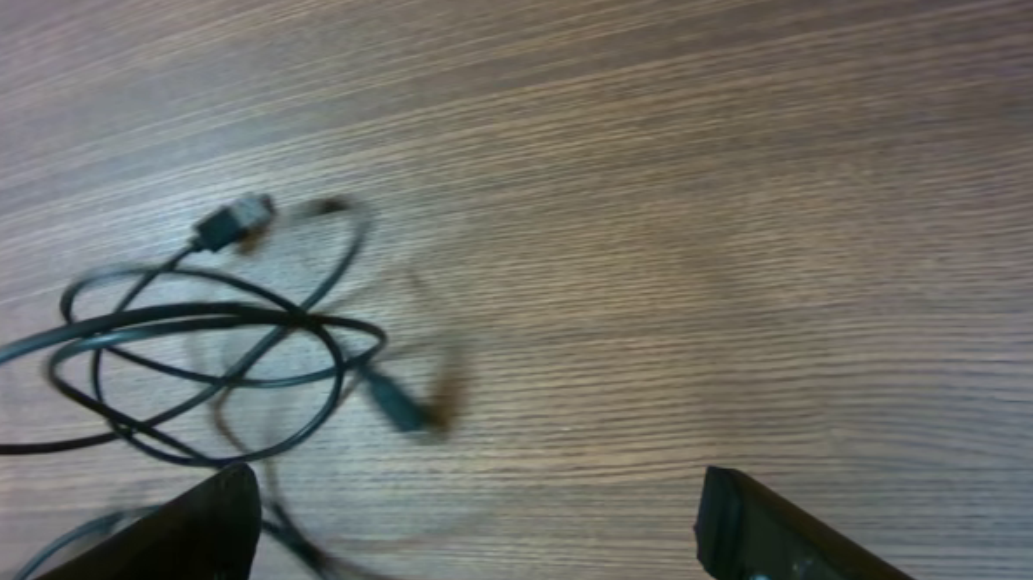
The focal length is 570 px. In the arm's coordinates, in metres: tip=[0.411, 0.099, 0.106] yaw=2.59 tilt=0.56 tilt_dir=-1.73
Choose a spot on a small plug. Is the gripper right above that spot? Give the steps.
Small plug: pixel (239, 220)
Going straight down, the gripper lands at: (564, 408)
Offset right in the picture ~ -0.145 m
Offset up in the picture ~ 0.077 m
Picture right, in the arm's axes = (cos(yaw), sin(yaw)) = (cos(2.59), sin(2.59)) = (-0.852, 0.524)
Picture up, in the arm's axes = (-sin(yaw), cos(yaw)) = (-0.524, -0.852)
Move = offset right * picture right + offset up * picture up = -0.145 * (-0.852, 0.524) + 0.077 * (-0.524, -0.852) = (0.083, -0.142) m
Goal = tip + move = (0.411, 0.099) + (0.083, -0.142) = (0.494, -0.043) m
Distance to move = sqrt(0.083**2 + (-0.142)**2) = 0.164 m
Lined up (within 0.02 m)? 0.164 >= 0.02, so no
